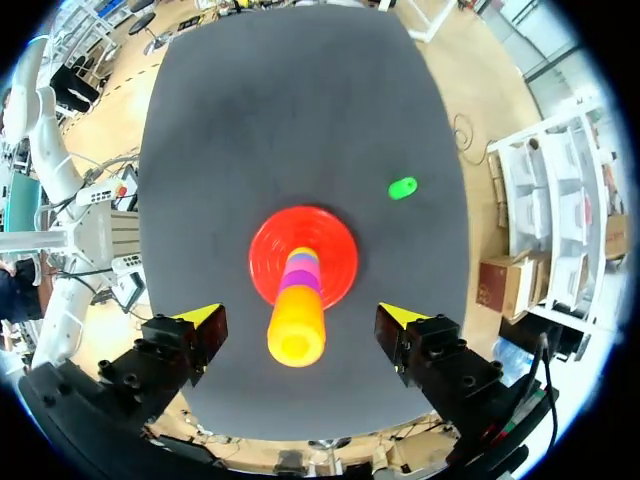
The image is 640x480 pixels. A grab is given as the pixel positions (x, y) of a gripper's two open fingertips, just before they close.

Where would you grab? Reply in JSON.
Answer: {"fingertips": [[257, 304], [339, 308]]}

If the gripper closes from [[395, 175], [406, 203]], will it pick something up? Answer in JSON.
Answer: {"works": true}

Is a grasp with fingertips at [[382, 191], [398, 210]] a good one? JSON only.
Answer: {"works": false, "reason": "misses"}

